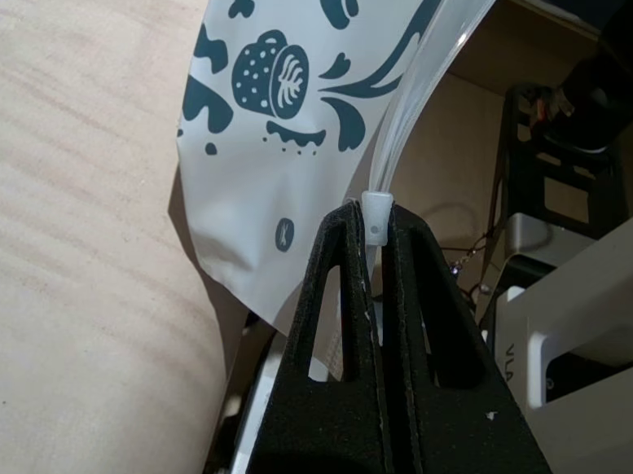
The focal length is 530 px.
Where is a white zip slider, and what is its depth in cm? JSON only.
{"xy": [377, 217], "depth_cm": 11.6}
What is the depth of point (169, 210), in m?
0.21
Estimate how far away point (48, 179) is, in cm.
19.5
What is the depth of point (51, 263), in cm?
18.0
